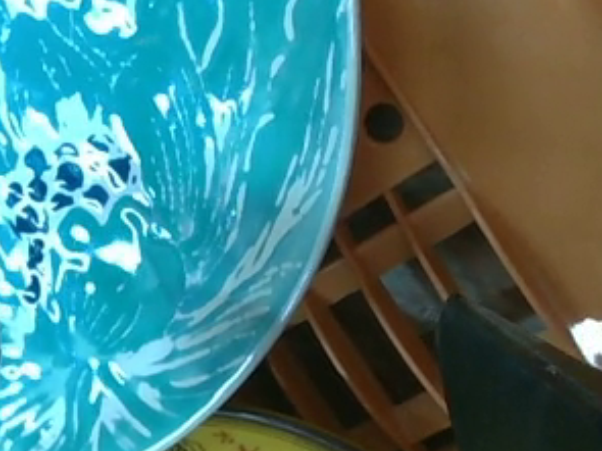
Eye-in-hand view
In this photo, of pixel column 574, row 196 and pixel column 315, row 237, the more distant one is pixel column 574, row 196.
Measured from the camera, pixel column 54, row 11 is 180 millimeters away.
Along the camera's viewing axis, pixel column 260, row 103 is 167 millimeters out.
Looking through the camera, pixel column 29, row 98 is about 186 millimeters away.
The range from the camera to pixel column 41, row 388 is 195 millimeters.
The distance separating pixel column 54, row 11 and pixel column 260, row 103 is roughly 55 millimeters.
